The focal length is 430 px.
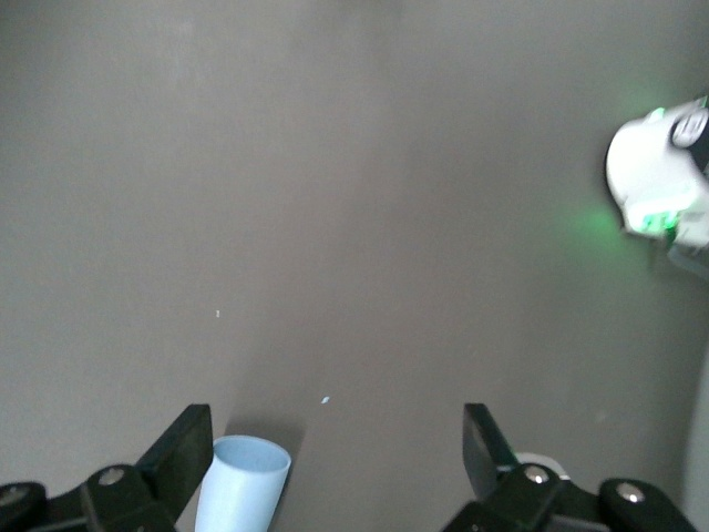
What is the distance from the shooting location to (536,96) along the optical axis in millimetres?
593

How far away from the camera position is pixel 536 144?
58.7 cm

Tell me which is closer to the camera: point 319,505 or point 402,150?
point 319,505

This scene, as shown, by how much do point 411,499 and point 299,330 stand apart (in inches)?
9.47

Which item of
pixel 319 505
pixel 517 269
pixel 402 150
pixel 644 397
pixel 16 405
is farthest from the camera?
pixel 644 397

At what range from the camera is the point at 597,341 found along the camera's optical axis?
1.955 feet

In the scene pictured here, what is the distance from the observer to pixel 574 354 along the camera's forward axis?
1.914ft

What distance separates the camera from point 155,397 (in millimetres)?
431

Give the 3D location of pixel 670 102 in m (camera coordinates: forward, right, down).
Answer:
(0.667, 0.491, -0.259)

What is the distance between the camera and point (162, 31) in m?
0.456

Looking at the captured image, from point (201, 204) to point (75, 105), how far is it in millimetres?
154

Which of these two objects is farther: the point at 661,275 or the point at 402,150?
the point at 661,275

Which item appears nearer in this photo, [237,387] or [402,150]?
[237,387]

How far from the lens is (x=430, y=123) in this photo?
542 millimetres

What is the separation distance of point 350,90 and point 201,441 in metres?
0.462

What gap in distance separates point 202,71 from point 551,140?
460mm

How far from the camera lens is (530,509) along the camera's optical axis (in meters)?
0.092

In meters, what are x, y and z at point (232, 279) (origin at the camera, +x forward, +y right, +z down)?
(0.460, -0.135, 0.013)

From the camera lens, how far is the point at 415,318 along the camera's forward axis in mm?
518

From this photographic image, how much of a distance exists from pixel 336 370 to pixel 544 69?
0.503 m

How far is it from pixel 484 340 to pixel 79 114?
0.519 m

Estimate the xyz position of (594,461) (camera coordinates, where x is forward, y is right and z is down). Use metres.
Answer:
(0.582, 0.324, 0.266)

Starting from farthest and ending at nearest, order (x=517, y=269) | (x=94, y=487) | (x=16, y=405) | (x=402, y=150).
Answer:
1. (x=517, y=269)
2. (x=402, y=150)
3. (x=16, y=405)
4. (x=94, y=487)
